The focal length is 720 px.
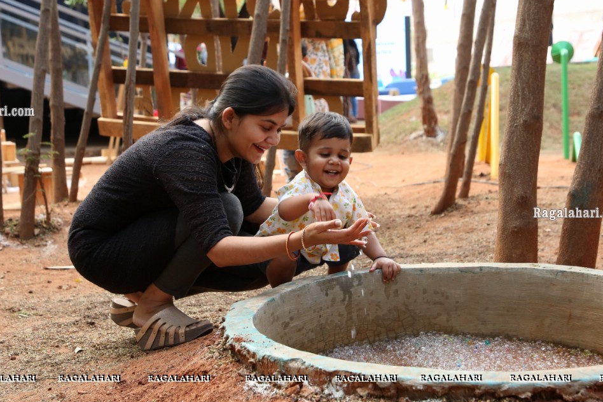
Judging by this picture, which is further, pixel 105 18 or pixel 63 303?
pixel 105 18

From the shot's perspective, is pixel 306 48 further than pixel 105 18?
Yes

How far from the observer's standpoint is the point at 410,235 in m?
5.03

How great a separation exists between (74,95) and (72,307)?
8195 mm

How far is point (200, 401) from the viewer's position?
1932mm

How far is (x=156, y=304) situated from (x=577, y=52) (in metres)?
15.9

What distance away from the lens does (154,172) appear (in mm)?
2400

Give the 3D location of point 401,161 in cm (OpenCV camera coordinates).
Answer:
(142, -57, 1027)

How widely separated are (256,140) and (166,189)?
339 millimetres

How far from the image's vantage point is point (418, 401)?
1.69 meters

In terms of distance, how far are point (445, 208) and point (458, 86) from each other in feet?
3.98

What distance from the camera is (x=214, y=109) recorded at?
249 cm

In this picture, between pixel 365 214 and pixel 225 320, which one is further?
pixel 365 214

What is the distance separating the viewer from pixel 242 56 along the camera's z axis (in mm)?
4695

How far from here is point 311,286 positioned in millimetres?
2501

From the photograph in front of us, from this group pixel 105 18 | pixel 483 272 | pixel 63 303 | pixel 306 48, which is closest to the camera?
pixel 483 272

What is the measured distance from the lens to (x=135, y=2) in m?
4.66

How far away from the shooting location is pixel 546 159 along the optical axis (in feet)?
28.3

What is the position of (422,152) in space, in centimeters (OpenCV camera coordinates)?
(184, -73, 1090)

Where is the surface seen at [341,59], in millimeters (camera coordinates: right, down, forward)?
(370, -1315, 6677)

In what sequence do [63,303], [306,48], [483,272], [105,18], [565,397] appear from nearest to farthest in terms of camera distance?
[565,397] → [483,272] → [63,303] → [105,18] → [306,48]

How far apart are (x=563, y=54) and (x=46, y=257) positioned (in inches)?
237

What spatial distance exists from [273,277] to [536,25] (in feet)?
4.85
